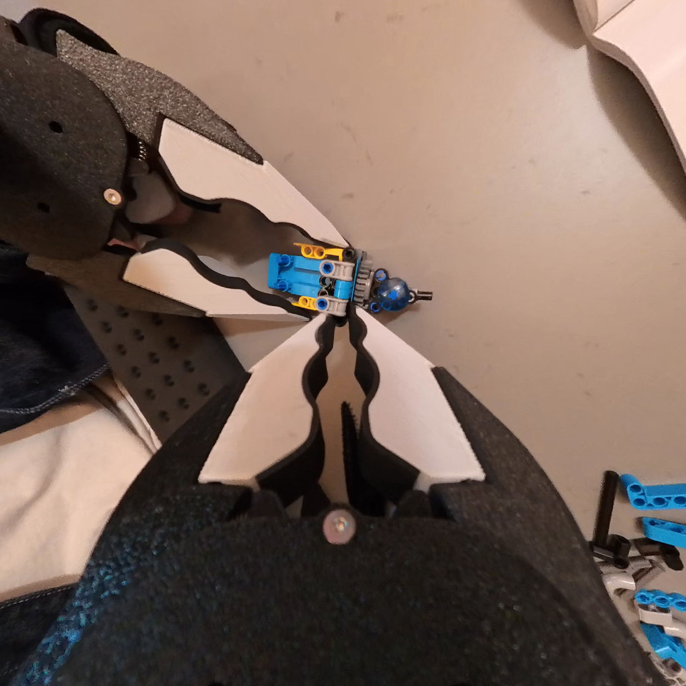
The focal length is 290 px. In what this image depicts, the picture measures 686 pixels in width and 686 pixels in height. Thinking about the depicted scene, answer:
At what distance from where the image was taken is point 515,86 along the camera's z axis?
138mm

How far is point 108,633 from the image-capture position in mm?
40

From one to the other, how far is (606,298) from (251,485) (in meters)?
0.180

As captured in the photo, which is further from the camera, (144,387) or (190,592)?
(144,387)

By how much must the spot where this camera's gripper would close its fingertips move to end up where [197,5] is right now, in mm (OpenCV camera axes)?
(-90, -196, 28)

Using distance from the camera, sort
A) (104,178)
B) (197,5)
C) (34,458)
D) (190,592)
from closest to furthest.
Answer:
(190,592)
(104,178)
(197,5)
(34,458)

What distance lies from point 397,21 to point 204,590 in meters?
0.233

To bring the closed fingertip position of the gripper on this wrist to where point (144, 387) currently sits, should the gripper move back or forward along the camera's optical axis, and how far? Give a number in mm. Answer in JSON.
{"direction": "forward", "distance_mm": 81}

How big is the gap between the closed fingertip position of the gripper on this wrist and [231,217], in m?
0.121

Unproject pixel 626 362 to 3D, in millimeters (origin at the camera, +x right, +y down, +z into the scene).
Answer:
(144, 10, 146)

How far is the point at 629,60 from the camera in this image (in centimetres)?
11.5

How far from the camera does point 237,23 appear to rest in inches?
6.86

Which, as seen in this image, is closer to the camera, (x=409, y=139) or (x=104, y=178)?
(x=104, y=178)

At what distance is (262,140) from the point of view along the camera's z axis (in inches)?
7.30

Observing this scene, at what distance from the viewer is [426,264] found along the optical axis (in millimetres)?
169

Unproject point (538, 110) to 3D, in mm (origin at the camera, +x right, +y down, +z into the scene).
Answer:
(93, -110, 137)

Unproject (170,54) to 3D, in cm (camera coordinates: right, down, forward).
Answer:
(-11.6, -19.4, 19.3)

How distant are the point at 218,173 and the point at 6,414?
24.5 cm

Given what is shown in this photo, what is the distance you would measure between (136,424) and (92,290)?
0.687ft

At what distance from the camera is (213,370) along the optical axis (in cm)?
21.7

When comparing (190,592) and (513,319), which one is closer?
(190,592)

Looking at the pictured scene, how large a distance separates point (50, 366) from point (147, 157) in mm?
223

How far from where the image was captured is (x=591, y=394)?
0.506 feet

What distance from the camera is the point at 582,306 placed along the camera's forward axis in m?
0.147

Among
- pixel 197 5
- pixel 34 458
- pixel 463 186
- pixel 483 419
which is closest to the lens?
pixel 483 419

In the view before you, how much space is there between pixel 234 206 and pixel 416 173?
0.409ft

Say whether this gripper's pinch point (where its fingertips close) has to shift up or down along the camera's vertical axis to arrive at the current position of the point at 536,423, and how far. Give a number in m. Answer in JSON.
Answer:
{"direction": "down", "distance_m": 0.062}
